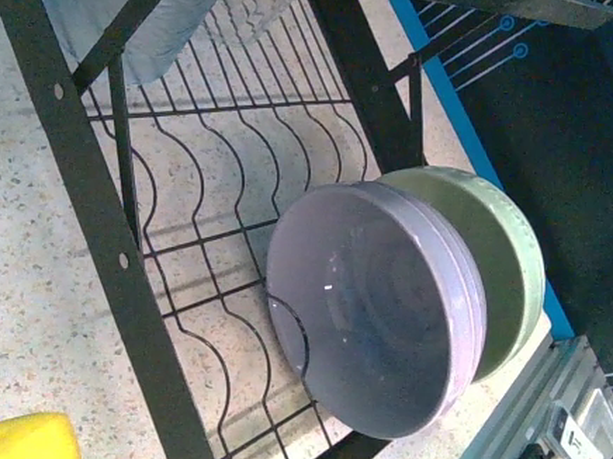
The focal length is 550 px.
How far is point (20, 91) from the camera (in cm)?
32.6
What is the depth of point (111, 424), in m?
0.302
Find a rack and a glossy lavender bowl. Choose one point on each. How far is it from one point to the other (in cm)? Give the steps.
Rack: pixel (182, 169), depth: about 38.5 cm
Glossy lavender bowl: pixel (376, 306), depth: about 37.3 cm
Offset in the image plane: about 16.6 cm
Depth offset = 38.5 - 37.3 = 1.2 cm
Straight-line distance = sqrt(offset in the image plane^2 + depth offset^2) = sqrt(16.6^2 + 1.2^2) = 16.6 cm
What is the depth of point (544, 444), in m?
0.578
